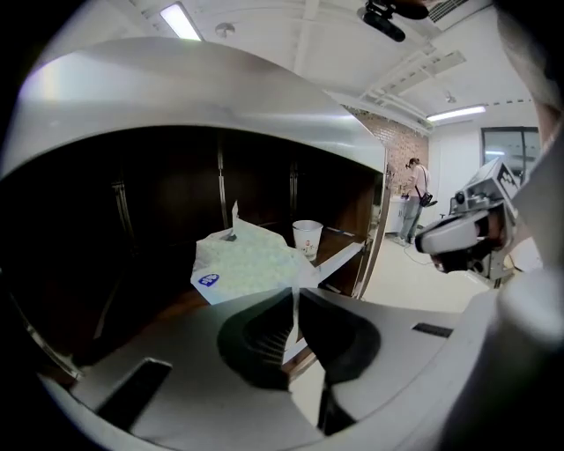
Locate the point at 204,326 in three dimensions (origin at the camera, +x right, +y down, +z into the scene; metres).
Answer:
(-0.043, 0.052, 0.050)

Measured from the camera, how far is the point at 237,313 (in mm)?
66

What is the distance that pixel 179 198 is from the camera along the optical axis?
1.228 feet

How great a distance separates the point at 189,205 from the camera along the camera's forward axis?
0.401 m

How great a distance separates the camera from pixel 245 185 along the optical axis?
1.651 feet

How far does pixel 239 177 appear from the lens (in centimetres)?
48.1

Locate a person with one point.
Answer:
(413,202)

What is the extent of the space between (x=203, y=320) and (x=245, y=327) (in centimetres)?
2.4

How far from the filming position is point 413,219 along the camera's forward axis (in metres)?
1.245

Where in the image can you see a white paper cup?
(307,239)

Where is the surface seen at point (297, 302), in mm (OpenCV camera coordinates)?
(7, 66, 101)

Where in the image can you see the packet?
[248, 265]

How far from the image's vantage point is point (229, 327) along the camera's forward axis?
0.054 meters

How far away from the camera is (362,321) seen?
0.054 meters
